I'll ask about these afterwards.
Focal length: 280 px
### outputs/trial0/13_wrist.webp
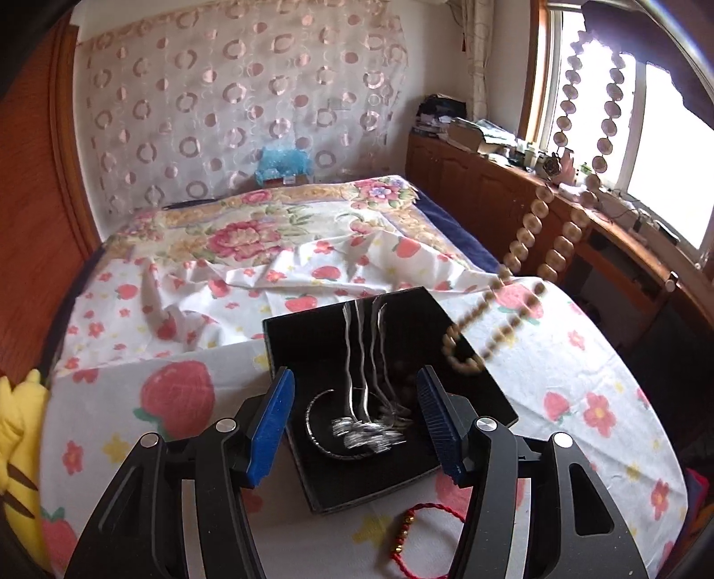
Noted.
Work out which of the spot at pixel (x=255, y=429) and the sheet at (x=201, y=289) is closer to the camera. spot at pixel (x=255, y=429)
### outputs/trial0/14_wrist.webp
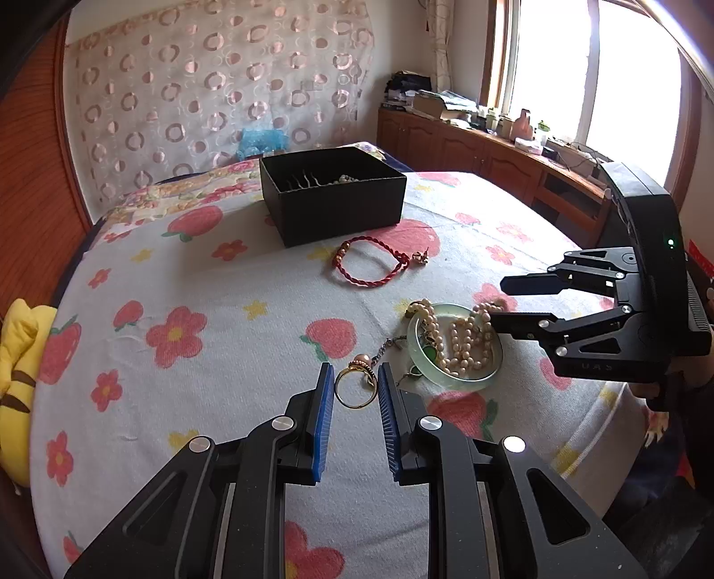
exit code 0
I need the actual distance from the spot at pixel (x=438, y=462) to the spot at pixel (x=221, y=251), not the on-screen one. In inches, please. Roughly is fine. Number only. 10
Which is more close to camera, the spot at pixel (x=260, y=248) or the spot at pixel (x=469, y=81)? spot at pixel (x=260, y=248)
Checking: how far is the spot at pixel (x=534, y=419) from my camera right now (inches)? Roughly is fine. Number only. 6
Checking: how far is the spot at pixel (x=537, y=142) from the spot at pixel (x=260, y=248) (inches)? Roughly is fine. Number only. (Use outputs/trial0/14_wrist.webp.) 63
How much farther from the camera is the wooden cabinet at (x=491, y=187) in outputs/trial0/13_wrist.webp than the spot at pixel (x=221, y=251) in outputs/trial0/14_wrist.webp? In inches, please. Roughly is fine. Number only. 42
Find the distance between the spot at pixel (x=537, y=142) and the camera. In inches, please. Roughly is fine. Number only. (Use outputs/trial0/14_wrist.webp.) 42
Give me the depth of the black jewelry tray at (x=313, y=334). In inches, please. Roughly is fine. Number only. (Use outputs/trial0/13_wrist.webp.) 8
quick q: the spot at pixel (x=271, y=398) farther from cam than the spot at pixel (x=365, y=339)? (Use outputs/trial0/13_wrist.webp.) no
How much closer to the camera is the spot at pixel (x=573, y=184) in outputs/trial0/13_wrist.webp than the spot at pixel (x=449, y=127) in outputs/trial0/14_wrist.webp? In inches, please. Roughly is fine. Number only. 14
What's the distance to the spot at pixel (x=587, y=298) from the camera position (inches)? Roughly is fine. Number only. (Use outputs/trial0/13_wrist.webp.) 47
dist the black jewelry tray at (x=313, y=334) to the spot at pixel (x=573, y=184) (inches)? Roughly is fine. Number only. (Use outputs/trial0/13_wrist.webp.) 63
